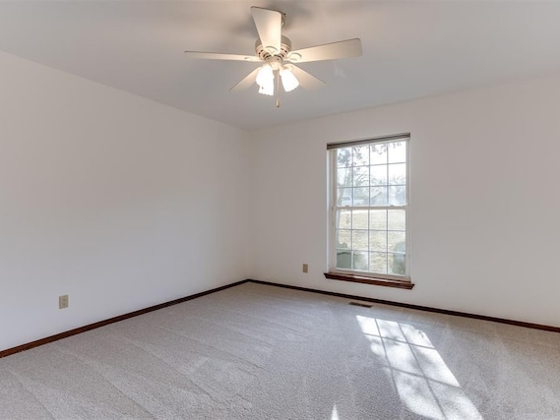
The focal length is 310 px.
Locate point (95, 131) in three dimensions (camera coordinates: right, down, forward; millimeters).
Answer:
(-1760, -753, 2950)

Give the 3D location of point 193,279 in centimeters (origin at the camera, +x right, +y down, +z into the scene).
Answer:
(-110, 88, 392)

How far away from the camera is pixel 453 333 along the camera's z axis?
108 inches

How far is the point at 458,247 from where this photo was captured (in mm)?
3242

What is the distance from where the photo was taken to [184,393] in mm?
1872

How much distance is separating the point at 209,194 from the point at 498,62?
3.33 metres

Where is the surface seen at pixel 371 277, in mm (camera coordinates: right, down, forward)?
(1109, 824, 3775)

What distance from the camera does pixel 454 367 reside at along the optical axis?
2.17m

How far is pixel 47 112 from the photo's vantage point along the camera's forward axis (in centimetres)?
263

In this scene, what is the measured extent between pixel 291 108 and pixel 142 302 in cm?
278

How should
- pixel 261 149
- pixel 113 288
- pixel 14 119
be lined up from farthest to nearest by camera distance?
1. pixel 261 149
2. pixel 113 288
3. pixel 14 119

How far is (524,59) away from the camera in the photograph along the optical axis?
2.53 metres

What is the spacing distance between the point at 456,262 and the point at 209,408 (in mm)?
2764

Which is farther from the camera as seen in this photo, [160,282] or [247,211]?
[247,211]

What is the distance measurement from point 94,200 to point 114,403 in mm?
1866

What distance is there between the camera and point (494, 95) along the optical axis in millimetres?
3057

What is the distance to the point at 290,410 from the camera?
172 cm

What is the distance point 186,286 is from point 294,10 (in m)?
3.16

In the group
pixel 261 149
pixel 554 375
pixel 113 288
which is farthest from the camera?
pixel 261 149

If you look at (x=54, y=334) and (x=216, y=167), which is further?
(x=216, y=167)

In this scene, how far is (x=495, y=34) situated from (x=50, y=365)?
3888 millimetres

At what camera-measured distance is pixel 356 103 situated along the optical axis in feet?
11.7

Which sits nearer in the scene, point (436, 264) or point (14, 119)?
point (14, 119)
